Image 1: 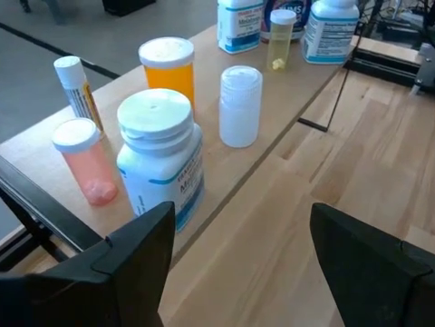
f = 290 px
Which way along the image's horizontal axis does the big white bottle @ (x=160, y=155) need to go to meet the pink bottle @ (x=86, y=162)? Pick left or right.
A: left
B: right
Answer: A
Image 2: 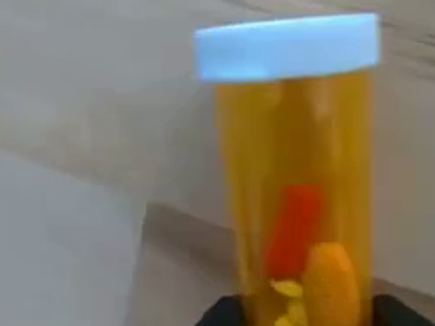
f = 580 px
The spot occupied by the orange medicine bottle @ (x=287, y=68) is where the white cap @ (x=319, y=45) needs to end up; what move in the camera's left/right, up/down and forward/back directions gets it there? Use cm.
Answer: 0.4 centimetres to the left, 0.3 centimetres down, 0.1 centimetres forward
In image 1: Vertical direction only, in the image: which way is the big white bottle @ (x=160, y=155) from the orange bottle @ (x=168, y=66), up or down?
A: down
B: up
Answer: A
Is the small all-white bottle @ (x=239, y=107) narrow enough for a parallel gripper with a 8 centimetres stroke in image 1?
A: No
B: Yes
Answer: B
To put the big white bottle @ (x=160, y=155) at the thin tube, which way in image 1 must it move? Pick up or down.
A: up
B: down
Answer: A
